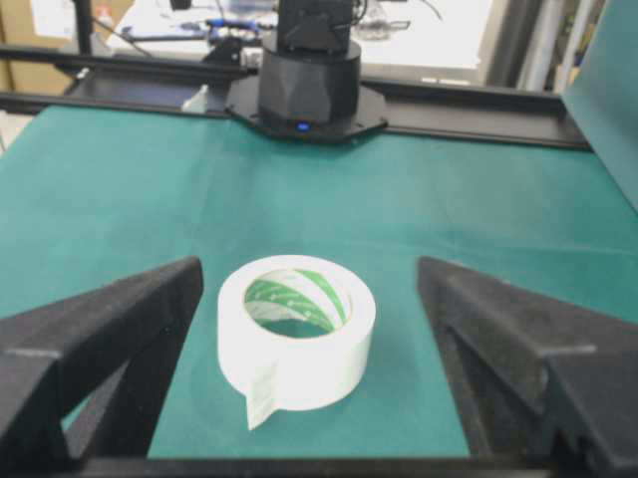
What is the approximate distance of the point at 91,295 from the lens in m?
0.116

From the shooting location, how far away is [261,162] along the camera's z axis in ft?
2.322

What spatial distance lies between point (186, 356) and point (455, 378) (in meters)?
0.350

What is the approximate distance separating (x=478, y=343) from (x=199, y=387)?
0.343 m

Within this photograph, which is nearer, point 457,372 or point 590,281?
point 457,372

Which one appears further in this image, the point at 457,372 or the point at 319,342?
the point at 319,342

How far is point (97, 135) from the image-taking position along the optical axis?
735 mm

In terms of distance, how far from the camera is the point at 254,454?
39.2 cm

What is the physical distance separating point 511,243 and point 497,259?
35 millimetres

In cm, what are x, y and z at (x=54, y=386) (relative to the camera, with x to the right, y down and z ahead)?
(-3.3, 1.7, 8.2)

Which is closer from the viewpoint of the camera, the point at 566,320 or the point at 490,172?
the point at 566,320

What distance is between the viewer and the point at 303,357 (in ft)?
1.293

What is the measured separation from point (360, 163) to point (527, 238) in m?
0.204

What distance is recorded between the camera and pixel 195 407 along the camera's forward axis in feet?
1.371

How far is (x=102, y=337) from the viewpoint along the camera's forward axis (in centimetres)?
9.7

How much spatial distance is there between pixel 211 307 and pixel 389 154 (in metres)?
0.333

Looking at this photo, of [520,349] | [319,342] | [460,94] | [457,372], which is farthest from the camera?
[460,94]

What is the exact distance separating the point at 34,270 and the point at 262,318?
0.196 meters

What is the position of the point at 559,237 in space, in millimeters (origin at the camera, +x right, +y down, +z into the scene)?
(236, -11, 624)

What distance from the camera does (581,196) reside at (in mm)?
698

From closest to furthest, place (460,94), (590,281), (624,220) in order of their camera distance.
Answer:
(590,281)
(624,220)
(460,94)

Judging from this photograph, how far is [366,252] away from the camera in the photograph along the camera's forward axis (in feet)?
1.900

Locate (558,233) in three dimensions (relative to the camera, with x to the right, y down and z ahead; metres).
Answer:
(0.237, -0.015, 0.631)
